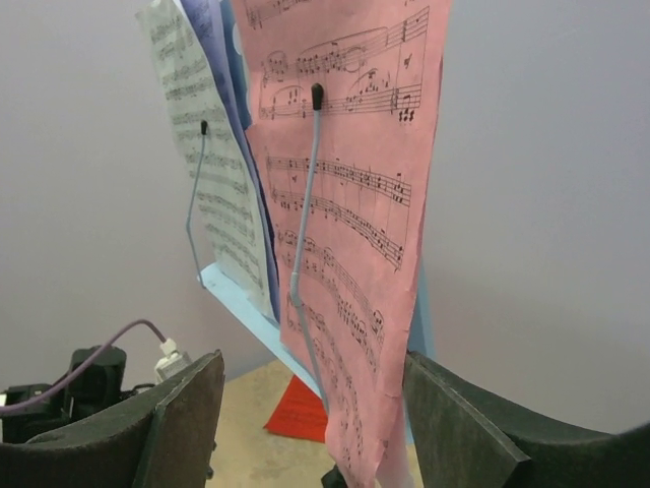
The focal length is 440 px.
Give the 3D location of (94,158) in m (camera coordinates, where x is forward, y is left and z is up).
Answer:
(0.802, 0.423, 0.158)

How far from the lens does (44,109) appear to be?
743 millimetres

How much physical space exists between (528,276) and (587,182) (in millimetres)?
168

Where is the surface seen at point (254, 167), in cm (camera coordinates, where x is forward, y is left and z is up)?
(33.8, 5.4, 5.9)

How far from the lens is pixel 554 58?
516mm

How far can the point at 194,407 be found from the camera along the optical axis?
0.098 m

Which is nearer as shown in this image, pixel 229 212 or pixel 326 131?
pixel 326 131

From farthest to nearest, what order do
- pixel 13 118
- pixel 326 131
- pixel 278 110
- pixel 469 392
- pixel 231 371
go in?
pixel 231 371 → pixel 13 118 → pixel 278 110 → pixel 326 131 → pixel 469 392

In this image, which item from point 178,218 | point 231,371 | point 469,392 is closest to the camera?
point 469,392

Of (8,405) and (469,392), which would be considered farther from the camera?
(8,405)

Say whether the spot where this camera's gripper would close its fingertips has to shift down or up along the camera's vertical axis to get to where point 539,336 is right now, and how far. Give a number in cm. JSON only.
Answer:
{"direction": "down", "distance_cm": 10.0}

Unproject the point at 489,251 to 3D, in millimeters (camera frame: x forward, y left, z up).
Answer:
(694, -257, -12)

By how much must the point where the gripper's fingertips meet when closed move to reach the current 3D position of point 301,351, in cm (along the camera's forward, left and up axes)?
(17.5, 1.3, -4.0)

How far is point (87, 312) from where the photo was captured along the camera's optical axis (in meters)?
0.868

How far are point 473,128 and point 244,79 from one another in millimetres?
437

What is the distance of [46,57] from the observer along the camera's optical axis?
72.6 cm

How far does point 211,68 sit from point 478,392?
12.63 inches

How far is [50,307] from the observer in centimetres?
83.1

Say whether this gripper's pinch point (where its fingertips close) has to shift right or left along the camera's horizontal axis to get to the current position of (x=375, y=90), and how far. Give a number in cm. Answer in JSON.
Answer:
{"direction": "right", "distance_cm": 2.5}

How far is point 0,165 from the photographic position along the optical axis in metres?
0.733

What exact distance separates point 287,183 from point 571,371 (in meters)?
0.554

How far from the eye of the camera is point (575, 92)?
50.6cm

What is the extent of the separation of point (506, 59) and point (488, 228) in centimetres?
24.2

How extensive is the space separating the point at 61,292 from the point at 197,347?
311mm

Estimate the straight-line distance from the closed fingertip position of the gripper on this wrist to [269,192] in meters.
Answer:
0.189

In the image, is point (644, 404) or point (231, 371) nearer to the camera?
point (644, 404)

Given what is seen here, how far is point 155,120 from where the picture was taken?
837mm
